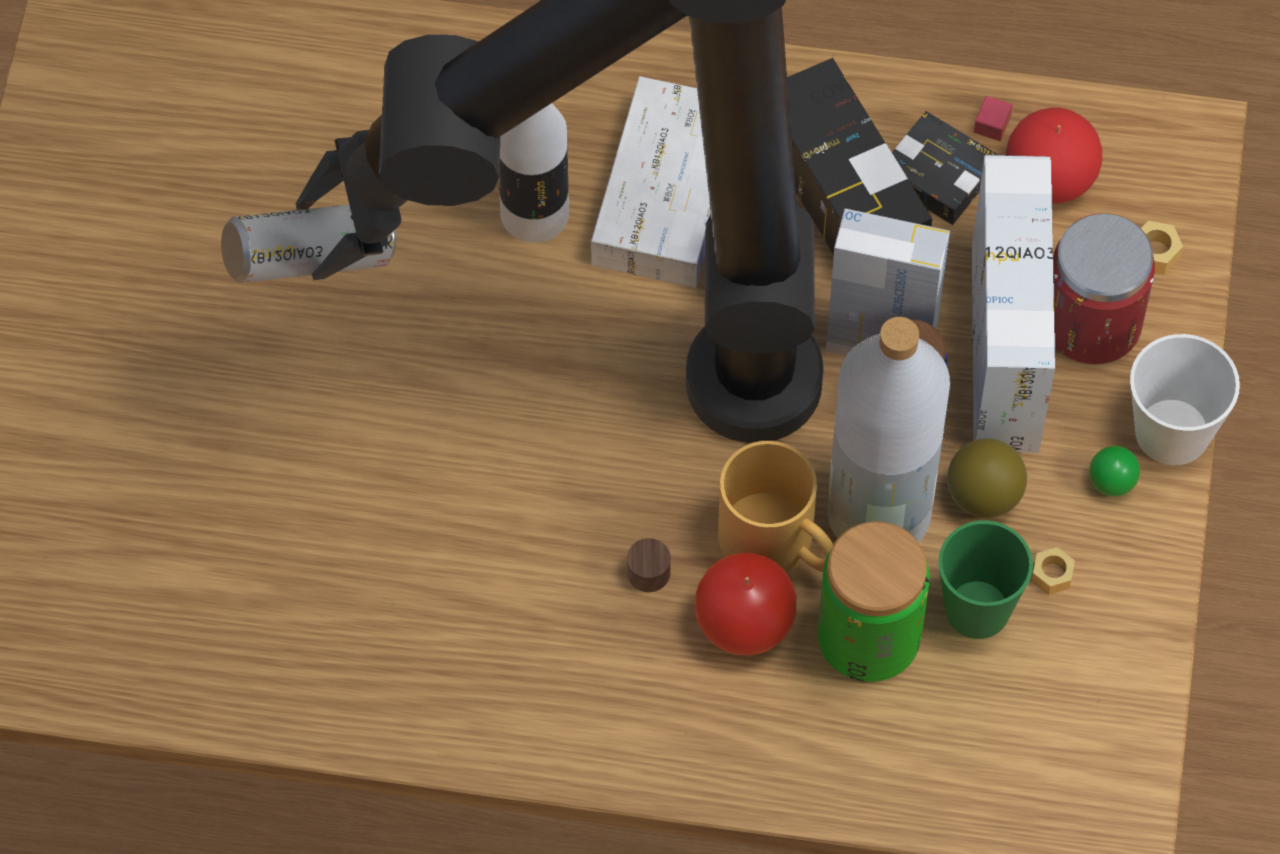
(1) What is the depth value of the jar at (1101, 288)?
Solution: ~3.48 m
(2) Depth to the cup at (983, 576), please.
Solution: ~3.48 m
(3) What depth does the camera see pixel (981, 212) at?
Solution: ~3.53 m
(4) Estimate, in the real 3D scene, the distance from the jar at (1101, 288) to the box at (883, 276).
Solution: ~0.18 m
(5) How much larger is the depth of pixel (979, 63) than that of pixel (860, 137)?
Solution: ~1.22 m
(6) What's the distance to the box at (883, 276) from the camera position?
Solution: ~3.46 m
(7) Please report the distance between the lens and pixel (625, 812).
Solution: ~3.40 m
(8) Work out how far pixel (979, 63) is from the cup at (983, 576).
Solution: ~1.46 m
